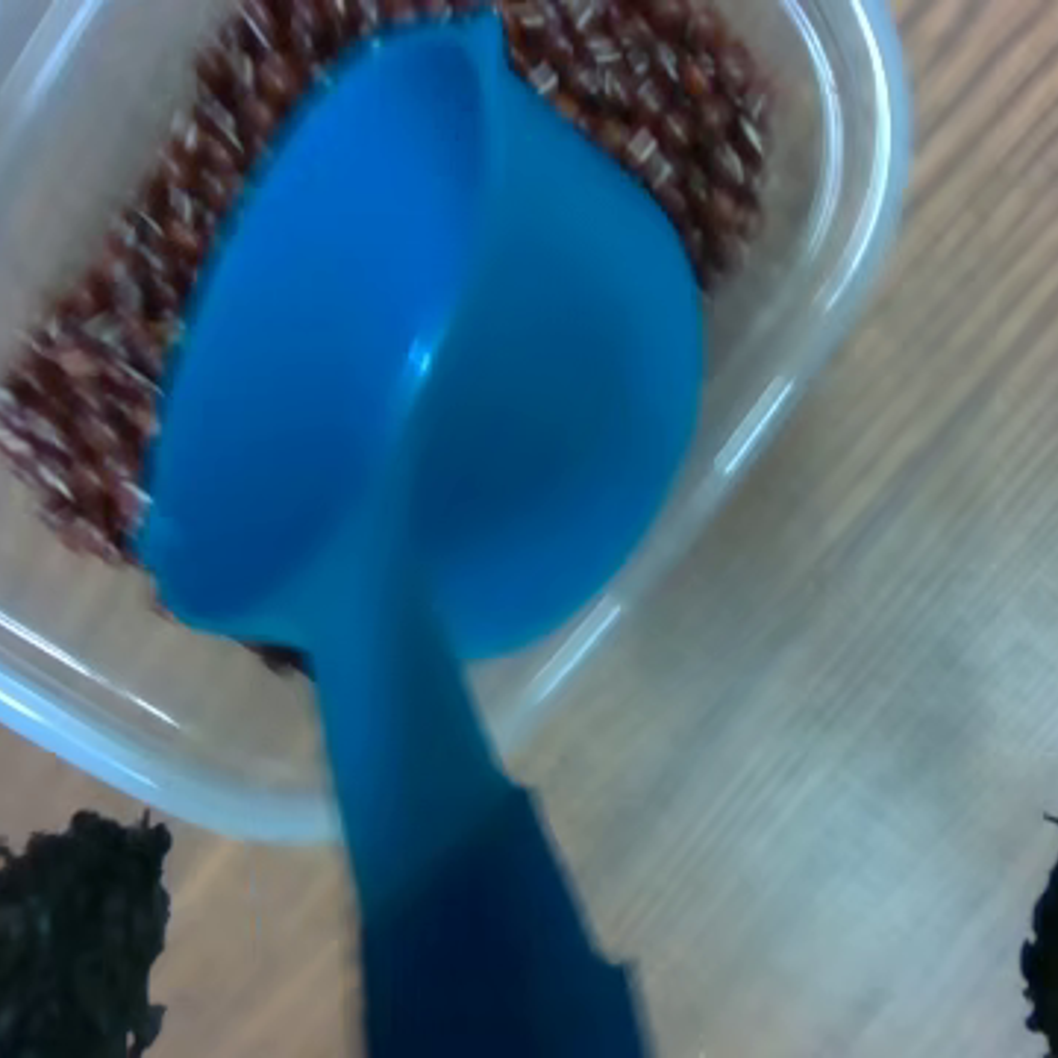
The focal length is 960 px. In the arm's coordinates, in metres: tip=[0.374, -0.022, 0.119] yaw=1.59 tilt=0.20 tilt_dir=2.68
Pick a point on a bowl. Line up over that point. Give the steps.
Bowl: pixel (36, 98)
Spot straight below the gripper: (564, 542)
Offset right in the image ~ -0.101 m
Offset up in the image ~ 0.092 m
Image right, in the arm's axes = (cos(yaw), sin(yaw)) = (cos(1.59), sin(1.59)) = (-0.019, 1.000)
Image up, in the arm's axes = (-sin(yaw), cos(yaw)) = (-1.000, -0.019)
Move = offset right * image right + offset up * image up = -0.101 * (-0.019, 1.000) + 0.092 * (-1.000, -0.019) = (-0.090, -0.103) m
New position = tip + move = (0.374, -0.022) + (-0.090, -0.103) = (0.284, -0.125) m
Length of the move = sqrt((-0.090)**2 + (-0.103)**2) = 0.137 m
Lined up before moving (within 0.02 m)? 0.137 >= 0.02, so no
